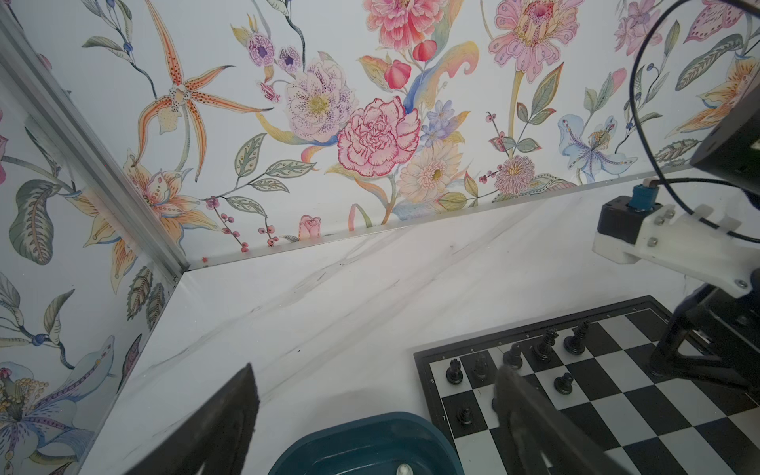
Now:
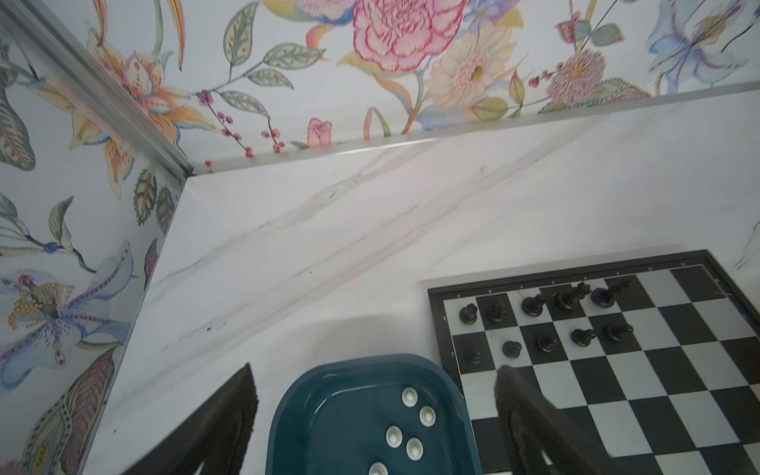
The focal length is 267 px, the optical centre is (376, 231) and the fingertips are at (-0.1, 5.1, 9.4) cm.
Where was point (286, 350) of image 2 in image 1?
[271, 437]
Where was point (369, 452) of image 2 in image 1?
out of view
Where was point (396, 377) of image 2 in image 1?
[389, 452]
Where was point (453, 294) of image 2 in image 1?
[438, 356]
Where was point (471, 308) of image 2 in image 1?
[455, 364]
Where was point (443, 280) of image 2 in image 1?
[428, 345]
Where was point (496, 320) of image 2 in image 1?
[481, 376]
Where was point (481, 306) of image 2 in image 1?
[466, 364]
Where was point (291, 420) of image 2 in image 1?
out of view
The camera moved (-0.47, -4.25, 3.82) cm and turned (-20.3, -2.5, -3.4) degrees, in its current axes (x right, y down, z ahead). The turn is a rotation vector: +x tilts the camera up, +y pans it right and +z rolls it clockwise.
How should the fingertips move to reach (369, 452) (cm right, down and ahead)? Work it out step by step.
Same point in image 1: out of view, so can't triangulate
Depth ~ 25.8 cm
Right of the camera ~ -0.6 cm
Down from the camera ~ 20.0 cm
Offset = (right, down, depth) - fingertips = (-0.6, 20.0, 25.8) - (-0.1, 5.1, 9.4) = (-0.5, 14.9, 16.4) cm
Is that point where the fingertips would close? no
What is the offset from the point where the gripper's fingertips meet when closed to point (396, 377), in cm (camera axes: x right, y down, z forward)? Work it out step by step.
Same point in image 1: (389, 452)
Lens distortion: small
Corrected for the turn = (389, 452) rotated by (20.3, 2.5, 3.4) degrees = (389, 325)
Parallax in y = 325 - 377 = -52 px
Pixels from centre = 325 - 231 = 94 px
Depth = (focal length * move down - pixels from centre * move ahead) / parallax = (267 * (-4.25) - 94 * 3.82) / (-52) = (-1134.75 - 359.08) / (-52) = -1493.83 / (-52) = 28.7 cm
Right of the camera ~ 2.2 cm
Down from the camera ~ 14.7 cm
Offset = (right, down, depth) - fingertips = (2.2, 14.7, 28.7) - (-0.1, 5.1, 9.4) = (2.3, 9.6, 19.3) cm
Is that point where the fingertips would close? no
